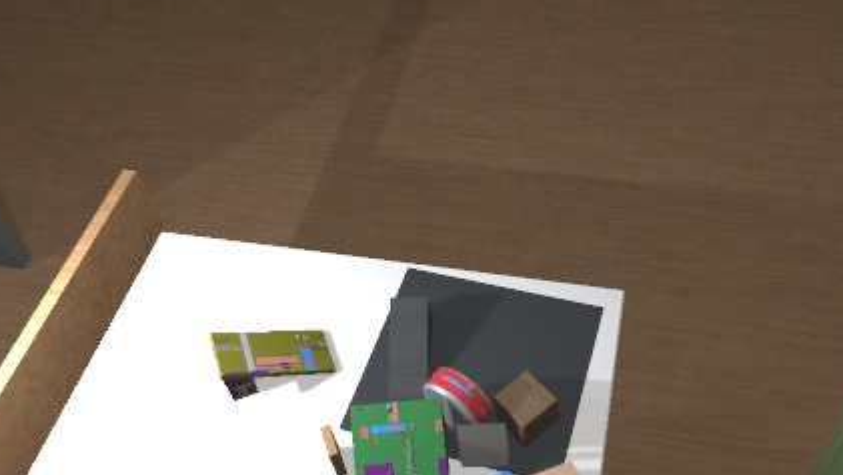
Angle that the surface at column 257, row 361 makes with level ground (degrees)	30
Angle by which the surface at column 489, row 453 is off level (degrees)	78
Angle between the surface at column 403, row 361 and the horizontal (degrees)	24
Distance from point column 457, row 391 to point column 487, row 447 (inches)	3
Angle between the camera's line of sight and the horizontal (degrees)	50
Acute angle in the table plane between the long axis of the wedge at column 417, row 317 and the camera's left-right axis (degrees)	87
